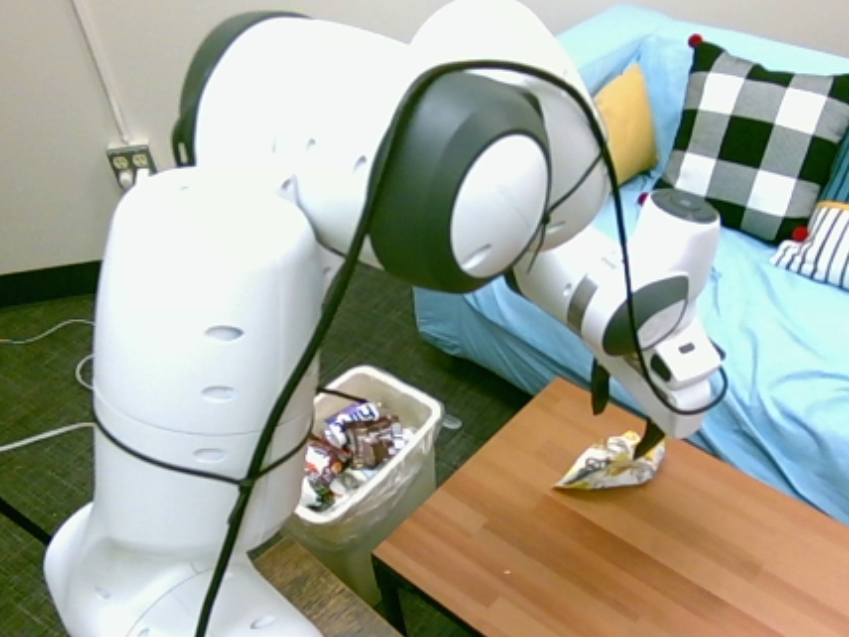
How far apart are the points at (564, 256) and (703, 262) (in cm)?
14.0
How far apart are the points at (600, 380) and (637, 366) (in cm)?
10.0
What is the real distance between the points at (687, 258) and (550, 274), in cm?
13.3
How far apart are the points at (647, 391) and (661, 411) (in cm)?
2.9
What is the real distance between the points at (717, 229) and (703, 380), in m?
0.169
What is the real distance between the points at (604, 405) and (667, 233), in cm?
33.0
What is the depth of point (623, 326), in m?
0.726
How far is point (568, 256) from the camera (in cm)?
75.0
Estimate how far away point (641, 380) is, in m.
0.898
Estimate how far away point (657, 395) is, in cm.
88.0
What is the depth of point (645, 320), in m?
0.725
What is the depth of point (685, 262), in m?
0.750
